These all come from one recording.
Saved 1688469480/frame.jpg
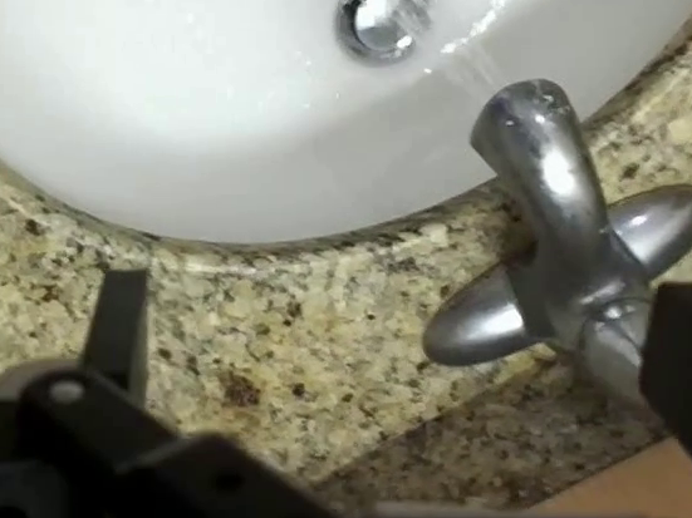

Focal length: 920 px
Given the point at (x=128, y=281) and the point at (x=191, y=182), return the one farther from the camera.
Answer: the point at (x=191, y=182)
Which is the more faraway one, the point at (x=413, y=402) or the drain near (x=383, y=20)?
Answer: the point at (x=413, y=402)
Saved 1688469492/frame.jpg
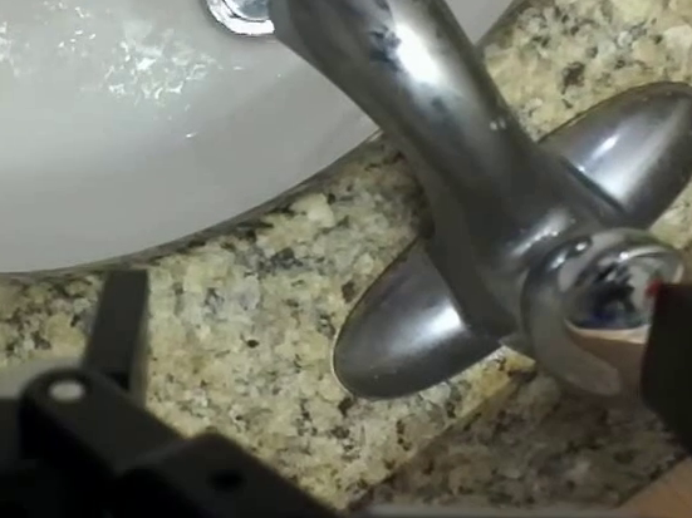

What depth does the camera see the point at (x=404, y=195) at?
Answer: 32.8 cm
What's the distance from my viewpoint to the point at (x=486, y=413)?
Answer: 35.7 cm
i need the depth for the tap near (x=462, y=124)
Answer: 24.7 cm
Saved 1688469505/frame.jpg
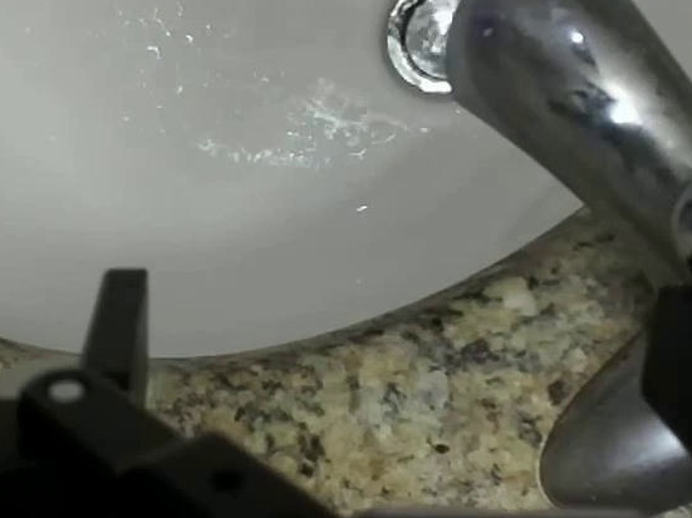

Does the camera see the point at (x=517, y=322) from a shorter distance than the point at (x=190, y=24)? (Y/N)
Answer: Y
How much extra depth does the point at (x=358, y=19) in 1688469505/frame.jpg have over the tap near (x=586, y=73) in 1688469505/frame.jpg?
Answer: 13.8 cm
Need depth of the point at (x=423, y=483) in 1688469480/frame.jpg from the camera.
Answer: 49.2 cm
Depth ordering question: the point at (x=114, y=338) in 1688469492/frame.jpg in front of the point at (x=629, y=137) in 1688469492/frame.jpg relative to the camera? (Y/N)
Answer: Y
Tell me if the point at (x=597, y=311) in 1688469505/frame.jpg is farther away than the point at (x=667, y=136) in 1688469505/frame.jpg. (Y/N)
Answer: Y
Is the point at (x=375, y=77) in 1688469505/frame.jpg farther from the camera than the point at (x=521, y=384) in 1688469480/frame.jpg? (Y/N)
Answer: N
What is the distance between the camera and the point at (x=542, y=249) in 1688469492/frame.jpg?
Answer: 27.2 cm
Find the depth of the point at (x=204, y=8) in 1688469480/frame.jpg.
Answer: 41.6 cm
